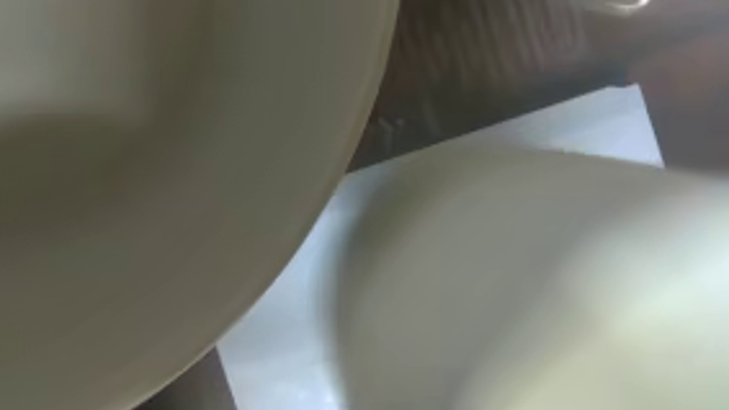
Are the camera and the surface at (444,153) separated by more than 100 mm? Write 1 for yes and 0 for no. 1
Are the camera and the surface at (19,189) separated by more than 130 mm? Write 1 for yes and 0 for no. 1
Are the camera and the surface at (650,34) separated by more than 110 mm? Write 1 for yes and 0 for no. 1
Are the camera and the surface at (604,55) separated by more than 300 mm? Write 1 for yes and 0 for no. 0
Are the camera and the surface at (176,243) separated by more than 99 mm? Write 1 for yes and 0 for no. 1
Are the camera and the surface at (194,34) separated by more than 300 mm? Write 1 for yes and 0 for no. 0
